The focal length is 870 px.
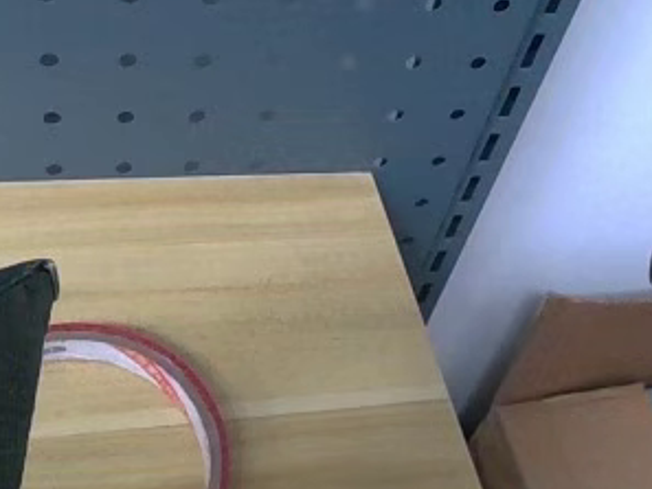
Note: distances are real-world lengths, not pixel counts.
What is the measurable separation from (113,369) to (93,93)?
90 mm

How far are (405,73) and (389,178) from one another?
5.8 cm

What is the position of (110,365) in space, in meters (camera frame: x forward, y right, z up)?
(0.270, -0.068, -0.038)

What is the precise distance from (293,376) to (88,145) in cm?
10.7

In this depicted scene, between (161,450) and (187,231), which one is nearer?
(161,450)

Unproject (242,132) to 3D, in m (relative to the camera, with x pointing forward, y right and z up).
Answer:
(0.310, -0.030, 0.040)

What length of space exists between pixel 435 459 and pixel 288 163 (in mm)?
123

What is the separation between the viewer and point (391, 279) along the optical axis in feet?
1.049

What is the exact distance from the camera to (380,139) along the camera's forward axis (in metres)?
0.331

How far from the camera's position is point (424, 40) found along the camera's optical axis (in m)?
0.293

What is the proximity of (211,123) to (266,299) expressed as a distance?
0.212ft

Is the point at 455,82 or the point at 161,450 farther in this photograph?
the point at 455,82

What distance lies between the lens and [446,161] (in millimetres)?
353

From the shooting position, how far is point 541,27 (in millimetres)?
300

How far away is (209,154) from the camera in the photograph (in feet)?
1.036

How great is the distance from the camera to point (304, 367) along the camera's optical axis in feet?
0.936

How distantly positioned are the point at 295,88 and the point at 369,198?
0.063m

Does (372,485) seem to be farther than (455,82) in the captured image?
No

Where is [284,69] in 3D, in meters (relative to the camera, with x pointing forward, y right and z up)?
(0.289, -0.014, 0.059)

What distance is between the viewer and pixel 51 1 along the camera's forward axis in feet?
0.807

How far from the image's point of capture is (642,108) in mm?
370
